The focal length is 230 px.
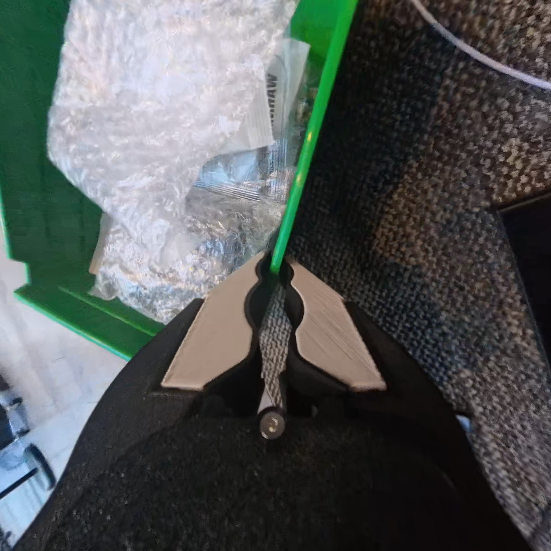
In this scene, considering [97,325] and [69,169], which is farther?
[97,325]

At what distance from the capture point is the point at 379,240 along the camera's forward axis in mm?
226

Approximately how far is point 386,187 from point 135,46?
0.662 feet

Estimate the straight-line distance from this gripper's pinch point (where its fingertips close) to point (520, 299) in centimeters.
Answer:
20.7

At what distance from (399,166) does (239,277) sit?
0.610ft

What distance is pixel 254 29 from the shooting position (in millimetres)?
123

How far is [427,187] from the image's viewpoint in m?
0.199

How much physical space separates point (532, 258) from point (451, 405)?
161 millimetres

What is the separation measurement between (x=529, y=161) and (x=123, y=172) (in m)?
0.285

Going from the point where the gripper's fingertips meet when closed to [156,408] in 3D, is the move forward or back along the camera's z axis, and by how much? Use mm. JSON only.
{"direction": "back", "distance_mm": 95}

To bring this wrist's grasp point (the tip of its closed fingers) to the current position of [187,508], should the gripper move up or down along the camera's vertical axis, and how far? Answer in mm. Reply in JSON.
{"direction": "down", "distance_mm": 55}

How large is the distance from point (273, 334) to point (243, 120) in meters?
0.239

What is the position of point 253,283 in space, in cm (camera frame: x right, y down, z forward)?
(-1.0, 0.4, 10.4)

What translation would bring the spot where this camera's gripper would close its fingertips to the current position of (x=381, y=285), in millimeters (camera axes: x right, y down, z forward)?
(108, 24, 82)

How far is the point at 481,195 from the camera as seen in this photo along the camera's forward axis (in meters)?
0.185

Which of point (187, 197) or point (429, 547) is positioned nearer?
point (429, 547)

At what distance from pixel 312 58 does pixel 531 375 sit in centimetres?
30.8

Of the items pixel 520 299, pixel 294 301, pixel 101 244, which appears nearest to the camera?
pixel 294 301

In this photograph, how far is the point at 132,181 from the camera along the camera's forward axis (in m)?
0.147

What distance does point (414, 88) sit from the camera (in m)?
0.186

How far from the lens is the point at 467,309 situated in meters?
0.207

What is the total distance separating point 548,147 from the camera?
0.535 ft

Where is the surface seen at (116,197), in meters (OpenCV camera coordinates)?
(-0.106, -0.052, 0.153)

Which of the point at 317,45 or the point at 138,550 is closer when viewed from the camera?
the point at 138,550

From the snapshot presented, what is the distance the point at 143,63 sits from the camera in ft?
0.409

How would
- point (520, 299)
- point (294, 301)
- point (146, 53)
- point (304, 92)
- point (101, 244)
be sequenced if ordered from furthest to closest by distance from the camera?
point (101, 244)
point (520, 299)
point (304, 92)
point (146, 53)
point (294, 301)
